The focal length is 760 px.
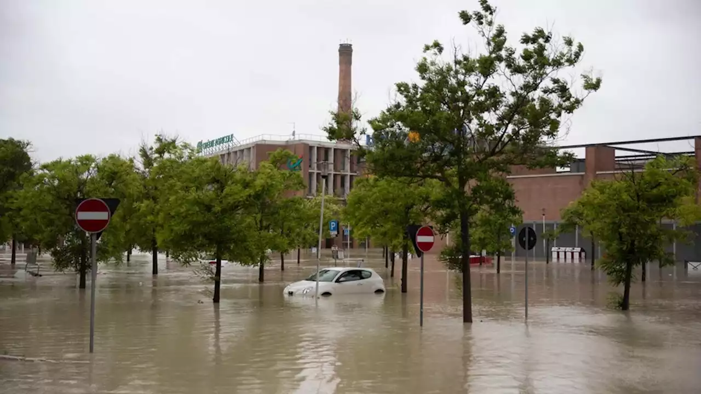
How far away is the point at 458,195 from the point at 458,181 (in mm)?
1045

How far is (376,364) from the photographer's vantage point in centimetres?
1309

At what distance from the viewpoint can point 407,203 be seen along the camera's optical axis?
3044cm

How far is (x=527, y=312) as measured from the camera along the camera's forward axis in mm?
21109

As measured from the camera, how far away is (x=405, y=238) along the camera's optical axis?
3102 cm

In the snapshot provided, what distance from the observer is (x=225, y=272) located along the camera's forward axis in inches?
1908

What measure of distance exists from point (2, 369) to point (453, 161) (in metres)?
11.7

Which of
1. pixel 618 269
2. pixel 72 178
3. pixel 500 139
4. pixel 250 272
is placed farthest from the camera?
pixel 250 272

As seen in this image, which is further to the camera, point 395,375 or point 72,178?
point 72,178

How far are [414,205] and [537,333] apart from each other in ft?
43.8

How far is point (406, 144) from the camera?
19812 millimetres

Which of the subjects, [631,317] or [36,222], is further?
[36,222]

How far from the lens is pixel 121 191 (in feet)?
111

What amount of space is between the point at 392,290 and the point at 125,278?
15.8 m

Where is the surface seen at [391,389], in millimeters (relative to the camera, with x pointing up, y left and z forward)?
(-2754, -582, 10898)

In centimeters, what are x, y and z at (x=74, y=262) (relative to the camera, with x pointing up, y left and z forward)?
(-277, 1158, 3203)

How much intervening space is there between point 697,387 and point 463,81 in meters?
9.92

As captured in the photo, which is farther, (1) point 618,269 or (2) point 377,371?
(1) point 618,269

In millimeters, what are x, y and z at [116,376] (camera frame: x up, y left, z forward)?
(-2750, 3579, 11680)

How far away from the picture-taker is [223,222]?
24312 mm

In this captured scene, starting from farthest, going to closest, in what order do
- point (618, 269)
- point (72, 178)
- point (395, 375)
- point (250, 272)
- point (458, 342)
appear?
point (250, 272) > point (72, 178) > point (618, 269) > point (458, 342) > point (395, 375)

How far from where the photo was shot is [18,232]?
47438 millimetres

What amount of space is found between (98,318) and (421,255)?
29.7 feet
